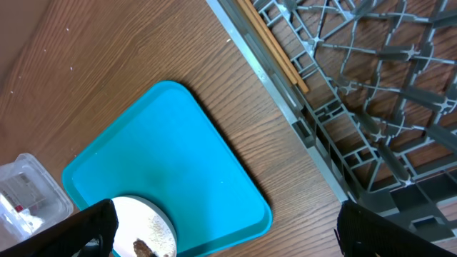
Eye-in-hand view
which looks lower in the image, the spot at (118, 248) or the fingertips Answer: the spot at (118, 248)
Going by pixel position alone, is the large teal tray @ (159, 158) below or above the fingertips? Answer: above
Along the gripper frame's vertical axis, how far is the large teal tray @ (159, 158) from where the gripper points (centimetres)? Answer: 15.7 centimetres down
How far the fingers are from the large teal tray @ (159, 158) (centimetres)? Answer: 35.4 centimetres
